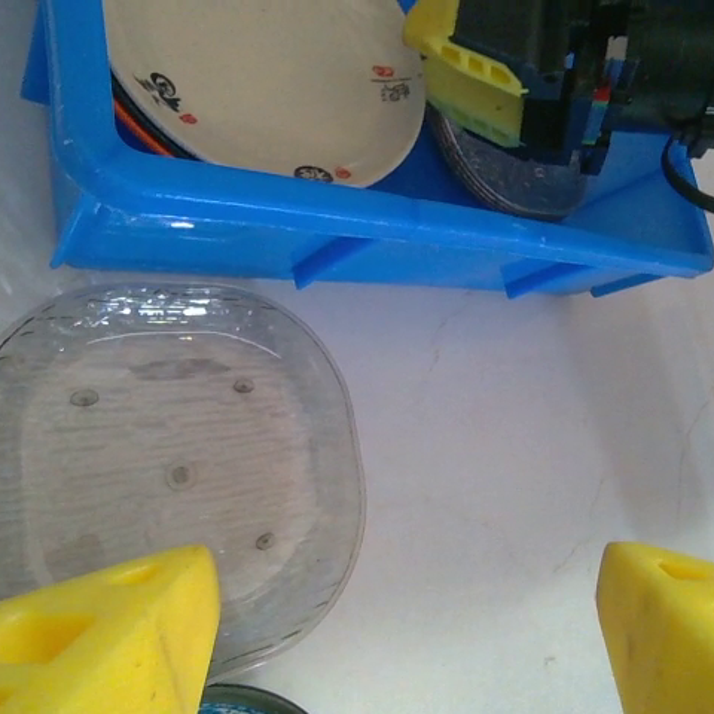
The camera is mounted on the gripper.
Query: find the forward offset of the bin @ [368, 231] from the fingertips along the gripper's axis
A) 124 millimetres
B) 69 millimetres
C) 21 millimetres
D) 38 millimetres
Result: A)
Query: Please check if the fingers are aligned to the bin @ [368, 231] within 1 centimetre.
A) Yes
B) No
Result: B)
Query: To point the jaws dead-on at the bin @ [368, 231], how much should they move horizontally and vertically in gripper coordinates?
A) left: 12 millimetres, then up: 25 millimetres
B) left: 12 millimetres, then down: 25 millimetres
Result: A)
